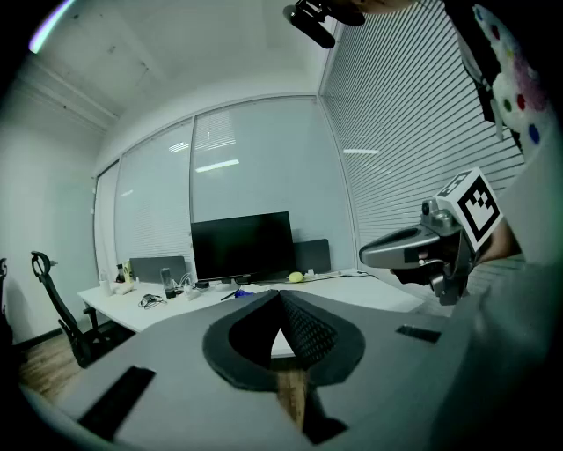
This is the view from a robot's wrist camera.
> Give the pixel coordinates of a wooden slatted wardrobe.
not in this picture
> At which pixel can you see the dark monitor, and how far away, in cm?
column 242, row 247, 77.1 cm
> From where the camera stands, is the spot at column 194, row 183 or the spot at column 368, row 124 closer?
the spot at column 368, row 124
